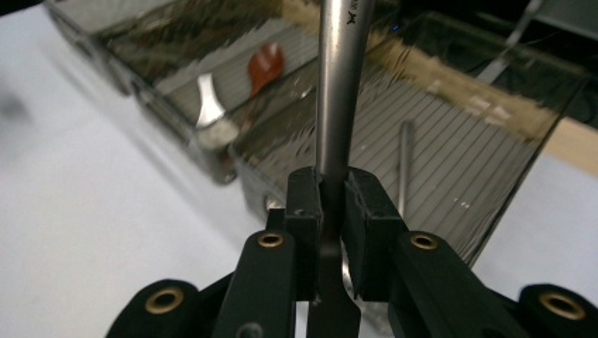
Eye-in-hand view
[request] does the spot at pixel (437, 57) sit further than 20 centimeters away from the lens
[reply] Yes
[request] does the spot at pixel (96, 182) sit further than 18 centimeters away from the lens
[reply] Yes
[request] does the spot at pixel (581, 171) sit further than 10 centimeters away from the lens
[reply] Yes
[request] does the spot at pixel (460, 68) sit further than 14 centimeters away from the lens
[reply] Yes
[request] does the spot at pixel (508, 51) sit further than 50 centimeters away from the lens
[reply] No
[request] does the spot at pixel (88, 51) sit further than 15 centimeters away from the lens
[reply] Yes
